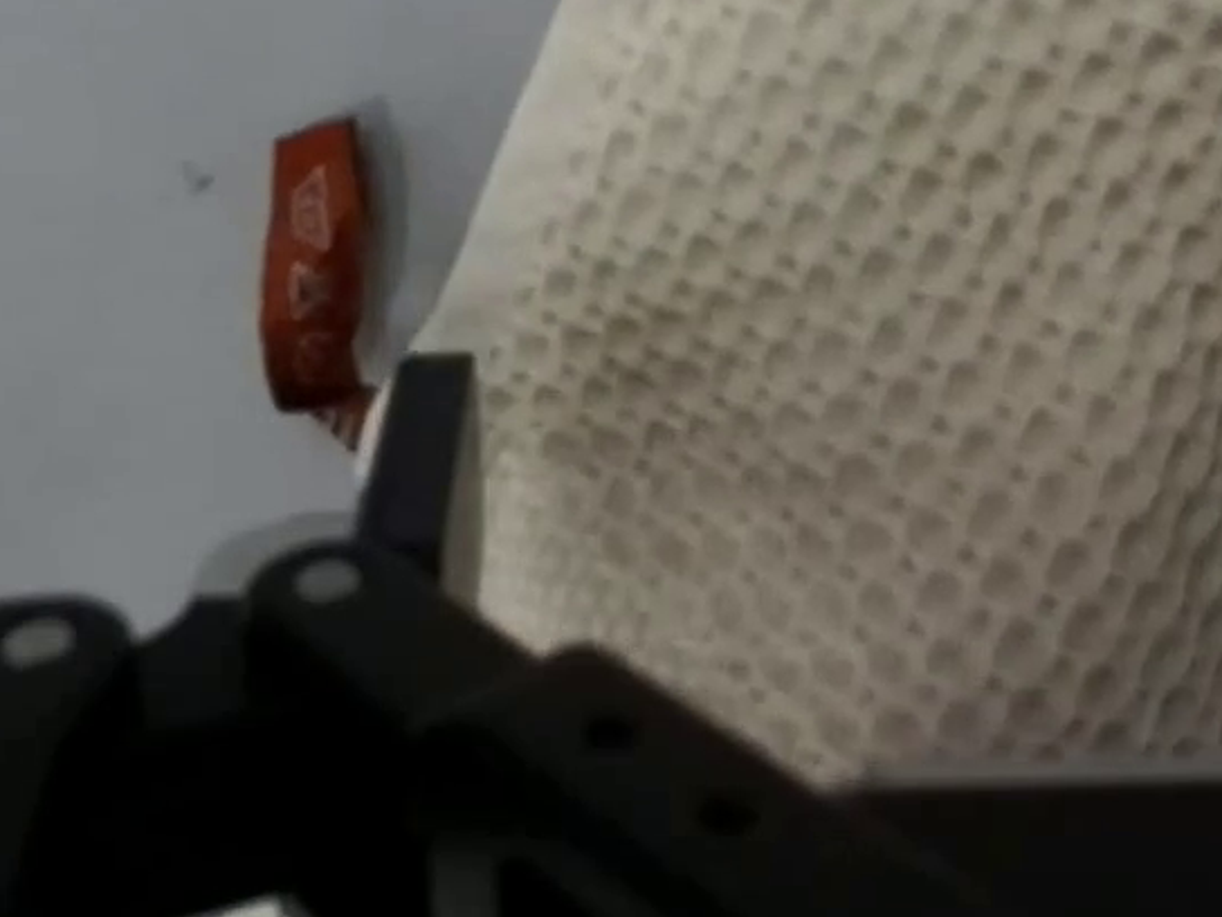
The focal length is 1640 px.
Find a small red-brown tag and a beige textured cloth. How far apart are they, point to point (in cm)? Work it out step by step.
Small red-brown tag: pixel (313, 279), depth ≈ 18.4 cm
Beige textured cloth: pixel (1061, 100), depth ≈ 14.3 cm
Difference across the image ≈ 7.5 cm
Depth difference = 18.4 − 14.3 = 4.1 cm
Total distance = √(difference across the image² + depth difference²) = √(7.5² + 4.1²) = 8.5 cm
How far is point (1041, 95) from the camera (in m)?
0.14
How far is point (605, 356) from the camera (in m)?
0.16
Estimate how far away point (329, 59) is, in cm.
18.3
